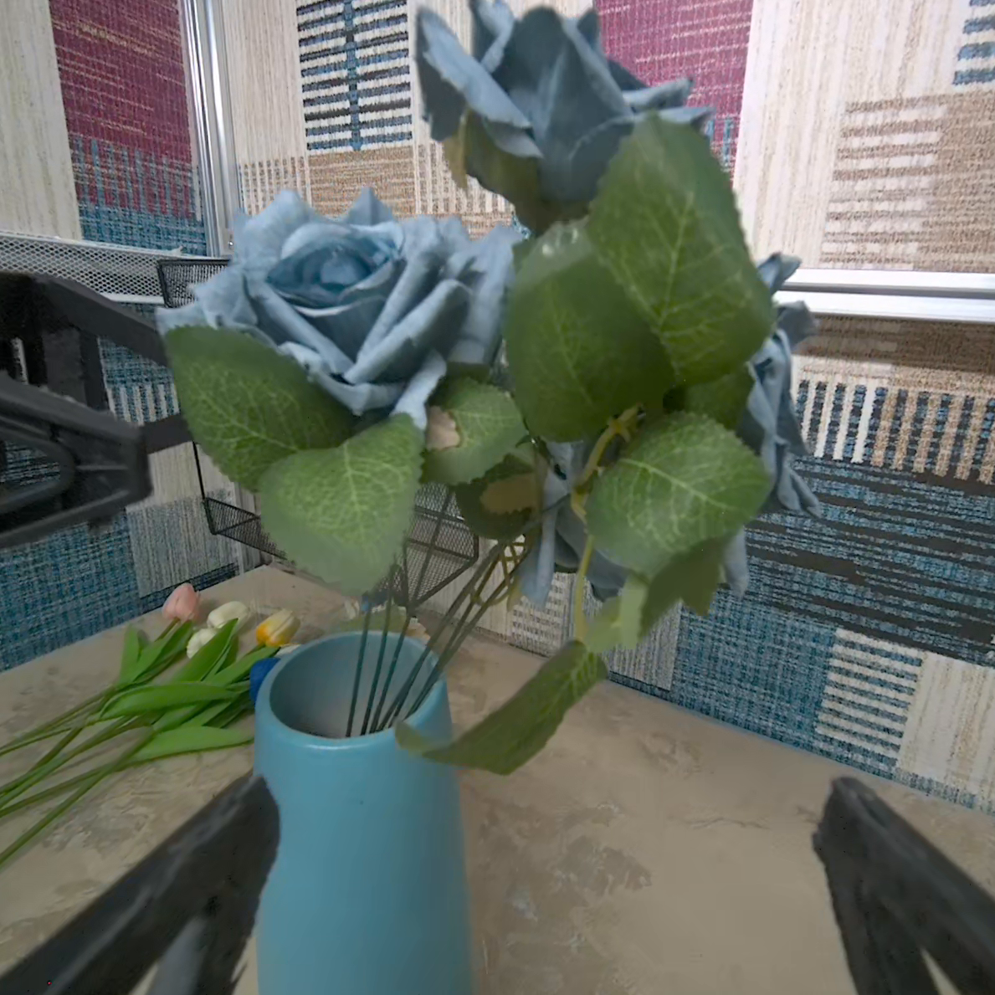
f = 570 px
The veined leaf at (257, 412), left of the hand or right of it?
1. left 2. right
1. left
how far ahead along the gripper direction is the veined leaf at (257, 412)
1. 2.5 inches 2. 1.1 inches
1. 2.5 inches
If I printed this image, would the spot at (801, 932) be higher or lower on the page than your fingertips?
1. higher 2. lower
2. lower
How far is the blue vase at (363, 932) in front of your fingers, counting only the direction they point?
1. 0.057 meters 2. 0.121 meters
1. 0.057 meters
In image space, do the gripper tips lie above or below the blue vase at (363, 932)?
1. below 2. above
2. above
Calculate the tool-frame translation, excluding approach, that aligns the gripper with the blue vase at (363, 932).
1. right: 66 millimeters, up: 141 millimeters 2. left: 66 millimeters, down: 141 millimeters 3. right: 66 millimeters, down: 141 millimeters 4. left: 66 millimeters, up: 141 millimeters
2. left: 66 millimeters, down: 141 millimeters
